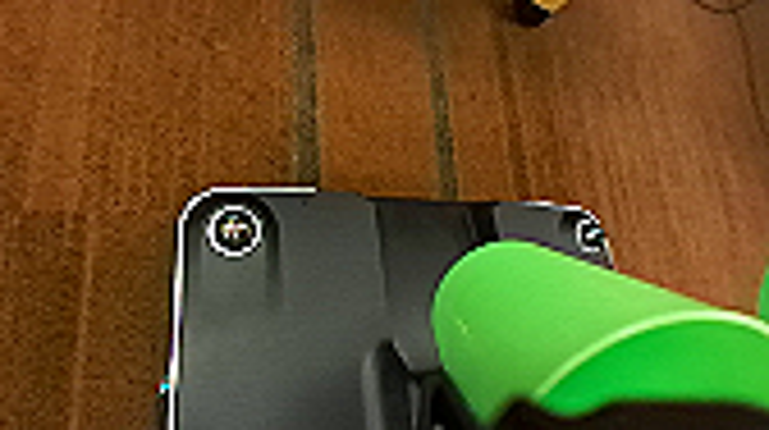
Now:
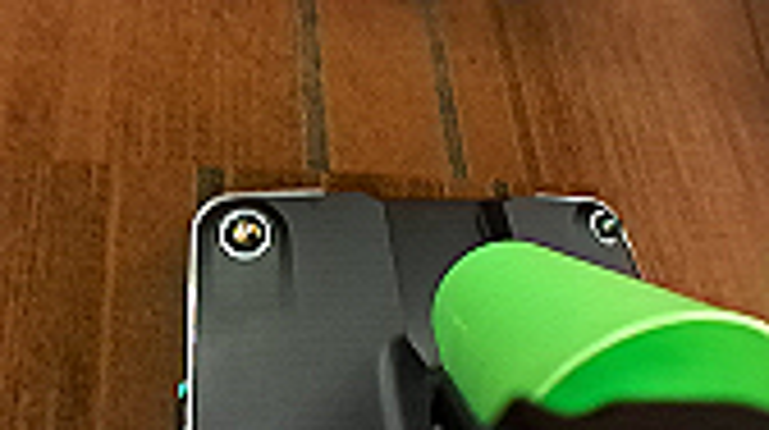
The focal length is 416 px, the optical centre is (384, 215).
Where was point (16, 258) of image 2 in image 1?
out of view
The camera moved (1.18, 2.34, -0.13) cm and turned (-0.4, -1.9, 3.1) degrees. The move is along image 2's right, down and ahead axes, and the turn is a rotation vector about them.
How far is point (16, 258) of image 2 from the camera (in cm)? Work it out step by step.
Same point in image 1: out of view, so can't triangulate
Depth ≈ 61.9 cm
